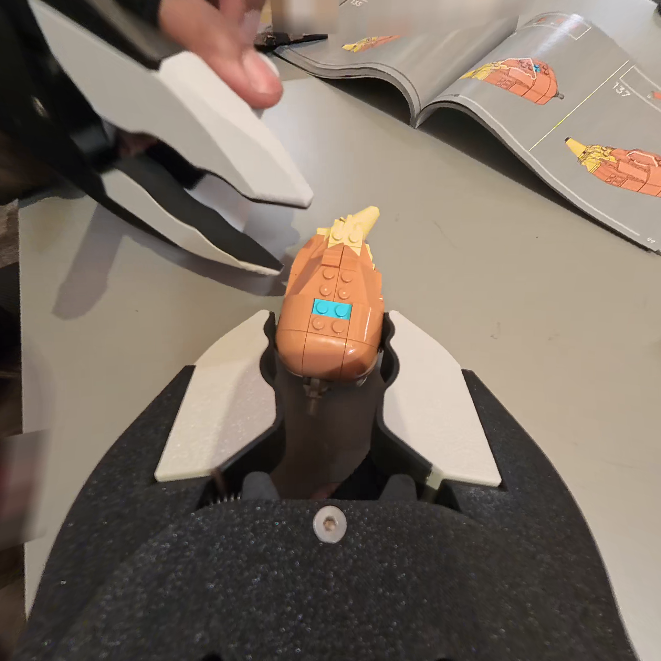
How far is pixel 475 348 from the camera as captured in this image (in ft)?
0.510

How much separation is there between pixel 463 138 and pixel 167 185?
0.684 ft

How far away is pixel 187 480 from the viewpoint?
0.060m

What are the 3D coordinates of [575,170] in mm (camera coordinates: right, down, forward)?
(157, -103, 177)

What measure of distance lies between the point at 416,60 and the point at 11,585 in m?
0.415

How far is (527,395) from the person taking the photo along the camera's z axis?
5.69 inches

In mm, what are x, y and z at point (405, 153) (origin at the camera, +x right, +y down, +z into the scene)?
(57, -135, 212)

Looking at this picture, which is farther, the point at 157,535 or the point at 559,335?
the point at 559,335

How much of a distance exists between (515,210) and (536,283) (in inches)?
2.16

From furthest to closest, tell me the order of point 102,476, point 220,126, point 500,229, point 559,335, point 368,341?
point 500,229 > point 559,335 > point 368,341 > point 220,126 > point 102,476

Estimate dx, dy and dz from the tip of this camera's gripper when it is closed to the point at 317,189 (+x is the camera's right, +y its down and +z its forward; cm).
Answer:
(-1.0, -9.8, 6.5)

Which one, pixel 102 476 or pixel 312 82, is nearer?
pixel 102 476

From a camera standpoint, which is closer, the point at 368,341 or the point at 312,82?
the point at 368,341

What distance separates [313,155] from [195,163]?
15.0cm

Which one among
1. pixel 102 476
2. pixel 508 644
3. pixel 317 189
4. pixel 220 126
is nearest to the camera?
pixel 508 644

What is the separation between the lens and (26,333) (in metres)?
0.195

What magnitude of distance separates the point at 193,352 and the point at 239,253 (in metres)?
0.076

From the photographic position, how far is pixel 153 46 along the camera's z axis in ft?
0.260

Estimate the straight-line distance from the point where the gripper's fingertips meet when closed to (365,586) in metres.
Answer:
0.112

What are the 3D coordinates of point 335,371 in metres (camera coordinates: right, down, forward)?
(0.002, 0.017, 0.115)

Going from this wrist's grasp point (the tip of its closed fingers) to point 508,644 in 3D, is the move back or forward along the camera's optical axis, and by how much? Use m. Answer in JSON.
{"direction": "back", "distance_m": 0.106}

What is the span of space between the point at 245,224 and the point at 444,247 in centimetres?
14.2

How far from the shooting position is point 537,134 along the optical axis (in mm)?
180

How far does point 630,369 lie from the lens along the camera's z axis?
0.467ft

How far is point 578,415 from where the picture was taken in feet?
0.453

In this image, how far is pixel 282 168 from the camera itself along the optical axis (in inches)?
3.85

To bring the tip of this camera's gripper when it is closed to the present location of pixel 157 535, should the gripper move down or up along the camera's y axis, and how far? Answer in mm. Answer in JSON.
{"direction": "down", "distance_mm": 44}
